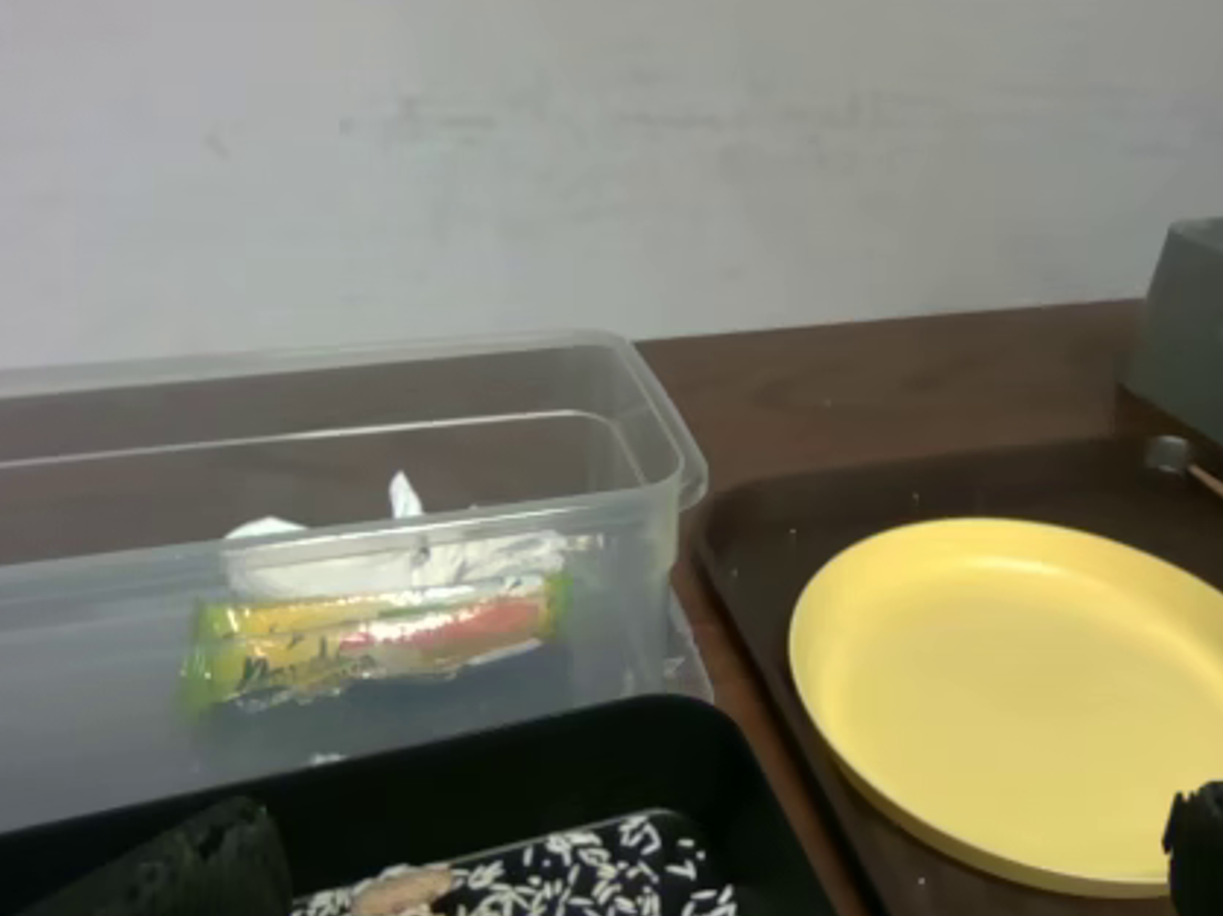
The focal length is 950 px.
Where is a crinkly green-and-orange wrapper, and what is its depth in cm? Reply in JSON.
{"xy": [282, 651], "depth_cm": 25.7}
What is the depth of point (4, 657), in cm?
23.5
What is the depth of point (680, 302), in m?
0.618
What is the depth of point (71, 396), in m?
0.326
